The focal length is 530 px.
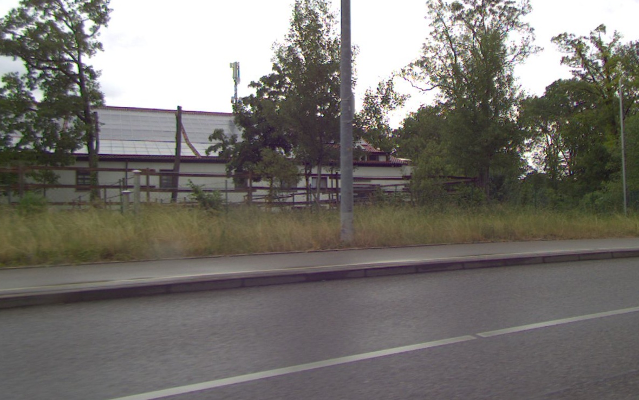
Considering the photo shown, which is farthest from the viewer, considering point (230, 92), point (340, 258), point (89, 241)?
point (230, 92)

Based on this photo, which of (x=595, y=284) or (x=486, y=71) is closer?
(x=595, y=284)

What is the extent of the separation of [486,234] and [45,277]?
10293 millimetres

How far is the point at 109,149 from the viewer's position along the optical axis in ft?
149

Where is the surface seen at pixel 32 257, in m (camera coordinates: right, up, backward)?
(-4.76, -0.91, -8.92)

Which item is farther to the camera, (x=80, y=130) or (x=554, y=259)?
(x=80, y=130)

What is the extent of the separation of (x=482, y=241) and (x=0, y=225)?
10.1 meters

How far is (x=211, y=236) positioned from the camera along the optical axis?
1095cm

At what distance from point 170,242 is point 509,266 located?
6.25 m

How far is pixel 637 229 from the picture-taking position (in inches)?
646

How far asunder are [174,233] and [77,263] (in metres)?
2.15

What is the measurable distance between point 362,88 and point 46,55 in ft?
94.8

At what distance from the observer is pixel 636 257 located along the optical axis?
10.6 meters

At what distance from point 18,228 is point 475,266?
8.08m

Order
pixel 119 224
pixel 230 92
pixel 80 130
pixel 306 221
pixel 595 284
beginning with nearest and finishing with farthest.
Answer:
pixel 595 284
pixel 119 224
pixel 306 221
pixel 80 130
pixel 230 92

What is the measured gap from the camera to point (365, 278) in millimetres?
7858

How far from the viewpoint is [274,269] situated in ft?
25.2

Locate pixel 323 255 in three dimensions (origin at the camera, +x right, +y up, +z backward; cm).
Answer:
(8, -98, -995)

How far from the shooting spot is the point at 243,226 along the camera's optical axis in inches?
464

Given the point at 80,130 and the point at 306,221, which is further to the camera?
the point at 80,130

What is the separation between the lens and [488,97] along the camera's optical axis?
2182cm

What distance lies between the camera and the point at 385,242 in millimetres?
12174

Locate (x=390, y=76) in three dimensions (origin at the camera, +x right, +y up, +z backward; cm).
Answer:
(242, 406, -1812)
